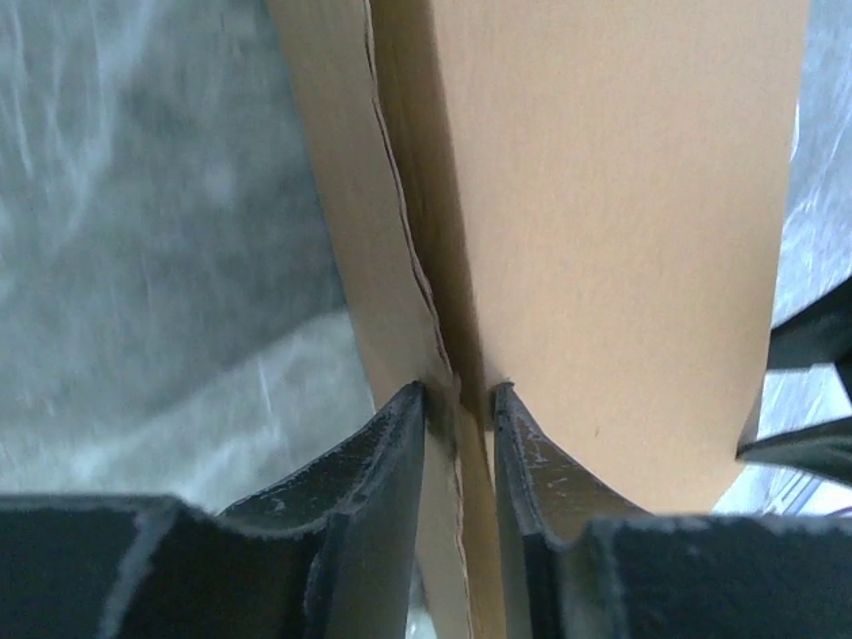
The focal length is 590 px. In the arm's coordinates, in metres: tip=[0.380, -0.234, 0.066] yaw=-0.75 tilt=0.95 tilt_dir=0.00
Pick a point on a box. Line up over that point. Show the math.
Box: pixel (547, 139)
Going straight down, the gripper lands at: (460, 398)
Offset right in the picture ~ 0.016 m
Offset up in the picture ~ 0.064 m
Picture right, in the arm's axes = (cos(yaw), sin(yaw)) = (cos(-0.75), sin(-0.75)) = (0.732, -0.682)
Picture up, in the arm's axes = (-sin(yaw), cos(yaw)) = (0.682, 0.732)
Move = offset right * picture right + offset up * picture up = 0.016 * (0.732, -0.682) + 0.064 * (0.682, 0.732) = (0.055, 0.036) m
Goal = tip + move = (0.380, -0.234) + (0.055, 0.036) = (0.435, -0.198) m
Length of the move = sqrt(0.055**2 + 0.036**2) = 0.066 m
Already lined up (within 0.02 m)? 0.066 >= 0.02, so no
